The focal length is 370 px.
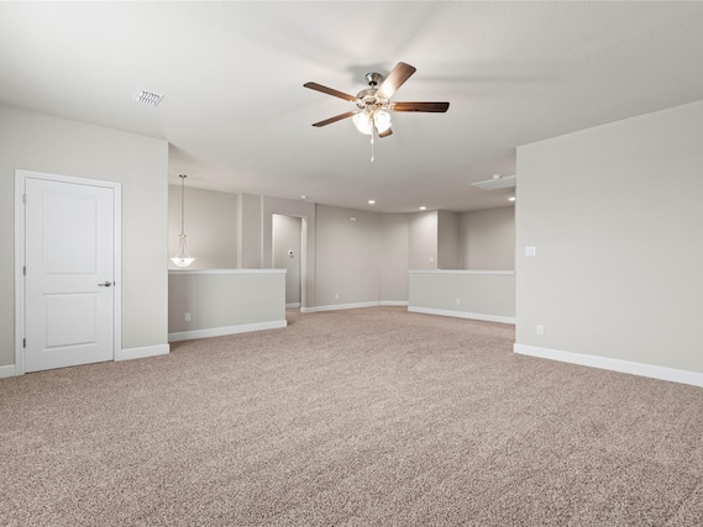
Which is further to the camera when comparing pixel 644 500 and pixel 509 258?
pixel 509 258

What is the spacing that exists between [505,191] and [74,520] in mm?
7813

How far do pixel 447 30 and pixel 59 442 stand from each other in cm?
353

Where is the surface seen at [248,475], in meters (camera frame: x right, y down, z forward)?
(-0.53, 1.10, 1.90)

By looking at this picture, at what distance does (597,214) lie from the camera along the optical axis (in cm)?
395

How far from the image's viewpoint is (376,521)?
1.55 m

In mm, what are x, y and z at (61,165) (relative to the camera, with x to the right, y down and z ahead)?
(-3061, -1031, 3916)

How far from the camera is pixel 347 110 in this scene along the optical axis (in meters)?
3.63

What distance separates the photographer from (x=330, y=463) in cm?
201

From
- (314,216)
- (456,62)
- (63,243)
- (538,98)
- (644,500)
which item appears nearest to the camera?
(644,500)

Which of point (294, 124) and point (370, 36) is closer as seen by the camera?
point (370, 36)

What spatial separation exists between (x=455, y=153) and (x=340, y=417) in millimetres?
3787

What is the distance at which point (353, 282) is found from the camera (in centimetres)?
991

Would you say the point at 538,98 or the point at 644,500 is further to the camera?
the point at 538,98

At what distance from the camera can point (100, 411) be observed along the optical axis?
277cm

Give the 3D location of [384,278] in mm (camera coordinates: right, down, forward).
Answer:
(969, 426, 10556)

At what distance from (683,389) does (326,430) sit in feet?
10.5

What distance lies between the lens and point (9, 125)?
363 centimetres

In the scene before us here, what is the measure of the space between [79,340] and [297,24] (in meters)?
3.92

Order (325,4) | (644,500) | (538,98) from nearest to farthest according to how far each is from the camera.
1. (644,500)
2. (325,4)
3. (538,98)

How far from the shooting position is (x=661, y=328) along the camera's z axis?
3527 mm

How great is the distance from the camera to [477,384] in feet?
11.0

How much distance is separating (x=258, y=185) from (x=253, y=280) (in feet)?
6.39
